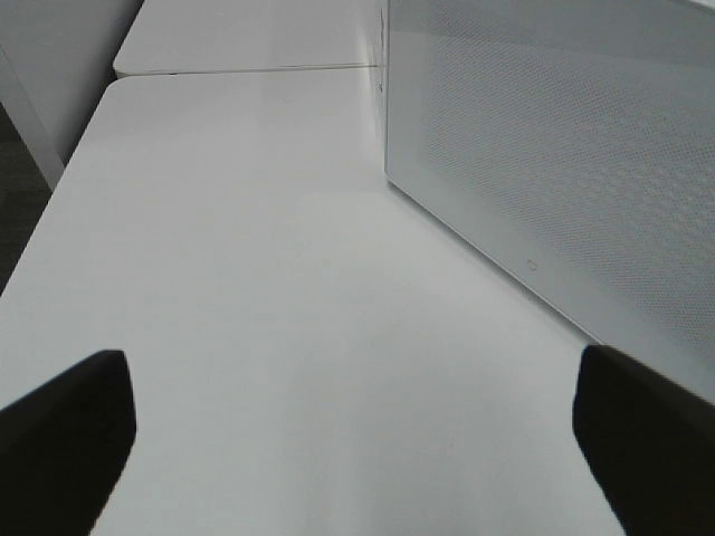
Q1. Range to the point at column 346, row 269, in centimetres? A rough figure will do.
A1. 48

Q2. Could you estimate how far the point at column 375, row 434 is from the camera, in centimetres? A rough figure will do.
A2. 38

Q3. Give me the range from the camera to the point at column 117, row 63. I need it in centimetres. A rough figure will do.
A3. 76

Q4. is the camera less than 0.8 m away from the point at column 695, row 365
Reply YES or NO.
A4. YES.

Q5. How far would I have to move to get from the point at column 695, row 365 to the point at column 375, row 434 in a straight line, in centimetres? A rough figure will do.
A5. 21

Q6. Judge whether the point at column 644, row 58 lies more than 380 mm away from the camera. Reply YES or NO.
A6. NO.

